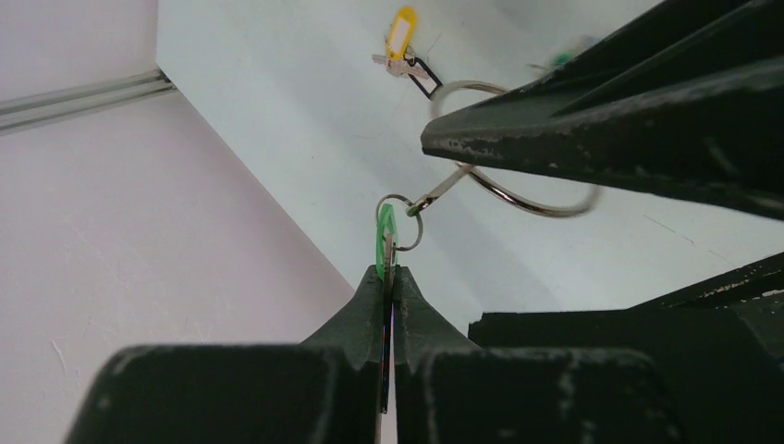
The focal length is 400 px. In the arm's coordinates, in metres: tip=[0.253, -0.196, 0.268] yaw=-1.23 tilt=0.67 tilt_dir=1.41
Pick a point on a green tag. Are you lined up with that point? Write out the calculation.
Green tag: at (385, 227)
Spot straight below the gripper: (570, 107)
Gap right in the image ≈ 0.007 m (as if seen from straight overhead; perspective puts the point's pixel left of the landing spot)
Gap up in the image ≈ 0.029 m (as if seen from straight overhead; perspective puts the point's pixel below the landing spot)
Image right, in the arm's axes = (cos(yaw), sin(yaw)) = (cos(-1.23), sin(-1.23)) = (0.334, -0.942)
Image up, in the arm's axes = (-sin(yaw), cos(yaw)) = (0.942, 0.334)
Move = gap right × image right + gap up × image up = 0.007 × (0.334, -0.942) + 0.029 × (0.942, 0.334) = (0.030, 0.003) m
New position = tip + move = (0.253, -0.196) + (0.030, 0.003) = (0.283, -0.193) m
Distance to move = √(0.030² + 0.003²) = 0.030 m
Lined up (within 0.02 m)? 0.030 ≥ 0.02, so no
